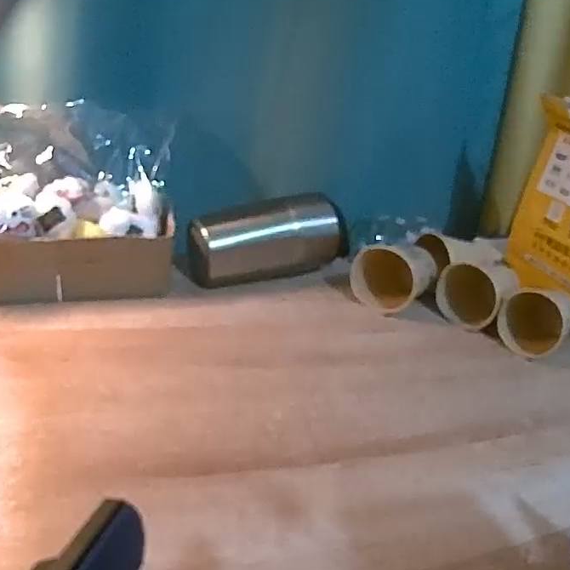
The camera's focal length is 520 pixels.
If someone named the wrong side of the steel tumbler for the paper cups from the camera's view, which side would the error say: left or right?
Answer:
left
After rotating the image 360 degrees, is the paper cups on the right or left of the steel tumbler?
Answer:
right
